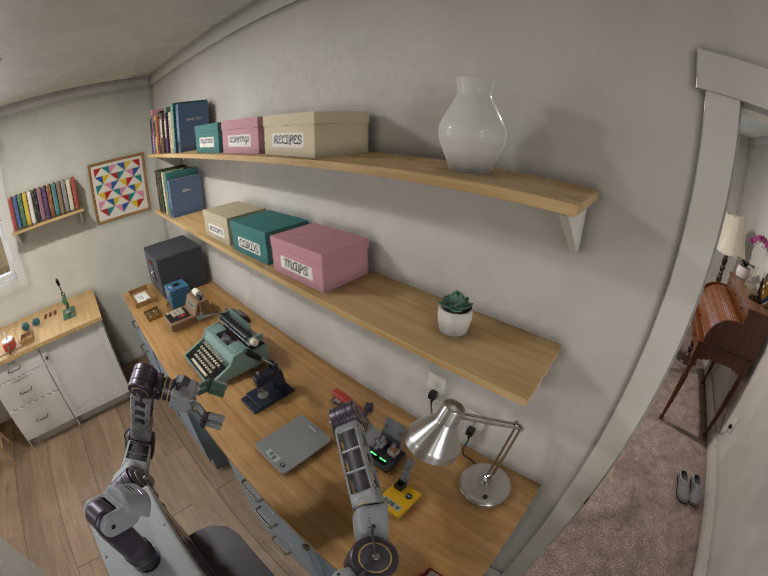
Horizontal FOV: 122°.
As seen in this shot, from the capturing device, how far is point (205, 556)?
66.7 cm

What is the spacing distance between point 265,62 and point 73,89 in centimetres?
201.0

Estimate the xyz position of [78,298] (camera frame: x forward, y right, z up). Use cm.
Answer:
(217.2, -246.5, -8.5)

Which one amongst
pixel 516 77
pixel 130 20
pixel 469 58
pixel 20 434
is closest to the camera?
pixel 516 77

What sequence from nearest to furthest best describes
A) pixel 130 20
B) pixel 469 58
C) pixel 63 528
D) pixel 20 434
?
pixel 469 58 < pixel 130 20 < pixel 63 528 < pixel 20 434

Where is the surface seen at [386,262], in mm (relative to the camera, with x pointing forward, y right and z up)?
(1109, 8, 79)

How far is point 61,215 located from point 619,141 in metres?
3.082

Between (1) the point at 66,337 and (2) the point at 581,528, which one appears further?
(1) the point at 66,337

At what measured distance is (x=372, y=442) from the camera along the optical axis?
40.10 inches

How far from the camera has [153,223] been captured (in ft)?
8.630

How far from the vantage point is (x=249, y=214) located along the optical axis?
138.7 centimetres

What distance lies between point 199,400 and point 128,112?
7.895 ft

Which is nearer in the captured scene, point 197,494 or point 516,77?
point 516,77

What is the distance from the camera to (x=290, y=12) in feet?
3.277

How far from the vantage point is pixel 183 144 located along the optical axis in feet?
4.906

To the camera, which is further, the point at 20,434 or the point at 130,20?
the point at 20,434

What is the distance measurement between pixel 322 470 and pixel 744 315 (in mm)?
2755

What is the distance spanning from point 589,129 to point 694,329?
8.516 ft

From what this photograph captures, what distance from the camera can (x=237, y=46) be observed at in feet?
4.147

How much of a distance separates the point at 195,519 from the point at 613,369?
7.024ft

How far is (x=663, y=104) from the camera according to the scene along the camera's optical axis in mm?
473

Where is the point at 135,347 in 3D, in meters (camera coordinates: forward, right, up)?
(2.771, -2.313, -0.554)

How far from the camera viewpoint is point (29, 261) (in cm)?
182.2
